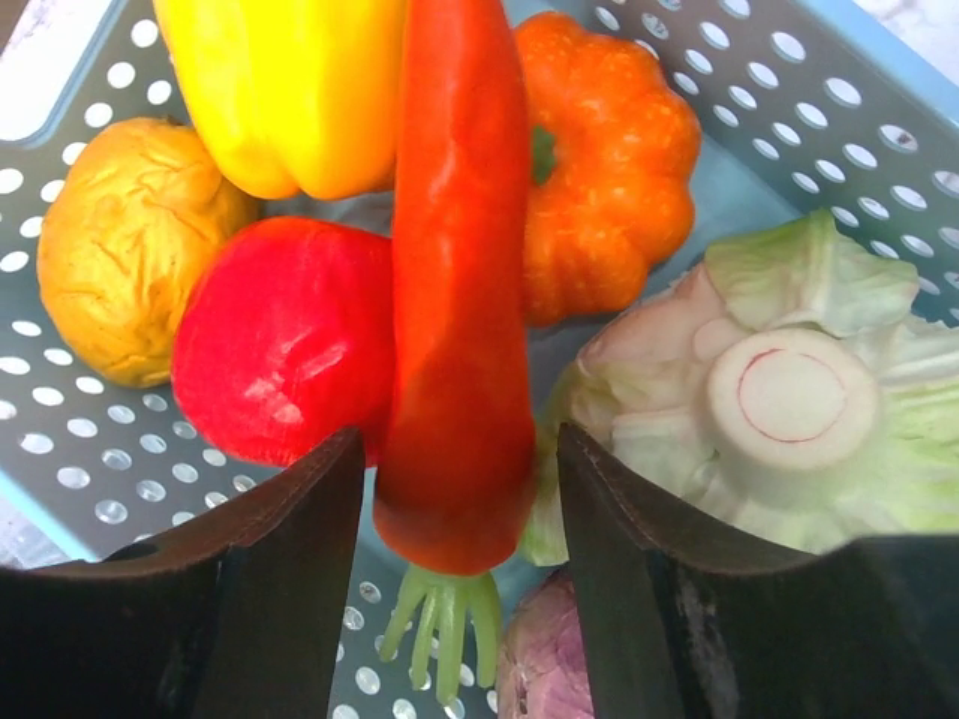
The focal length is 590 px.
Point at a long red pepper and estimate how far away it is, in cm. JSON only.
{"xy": [454, 478], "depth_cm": 13.0}
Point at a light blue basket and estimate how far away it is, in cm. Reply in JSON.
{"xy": [844, 78], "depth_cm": 11.1}
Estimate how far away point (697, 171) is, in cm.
17.7
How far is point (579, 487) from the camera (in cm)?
11.6
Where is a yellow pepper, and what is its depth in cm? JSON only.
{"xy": [288, 81], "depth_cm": 14.0}
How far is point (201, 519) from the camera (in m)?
0.089
